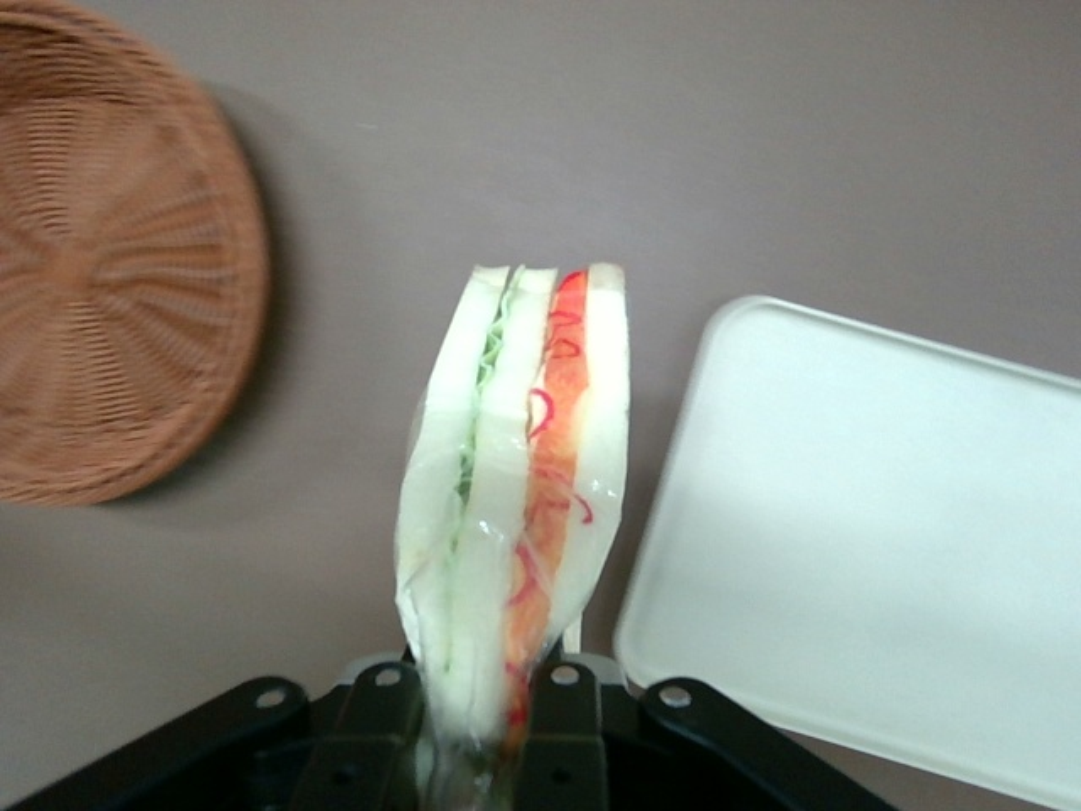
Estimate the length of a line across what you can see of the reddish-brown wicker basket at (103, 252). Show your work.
True size ≈ 25.6 cm
Opposite edges: (135, 38), (135, 490)
Size in the image = 490 - 38 = 452 px
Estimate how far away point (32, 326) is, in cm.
43.0
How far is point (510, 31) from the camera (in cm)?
40.0
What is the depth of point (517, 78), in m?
0.404
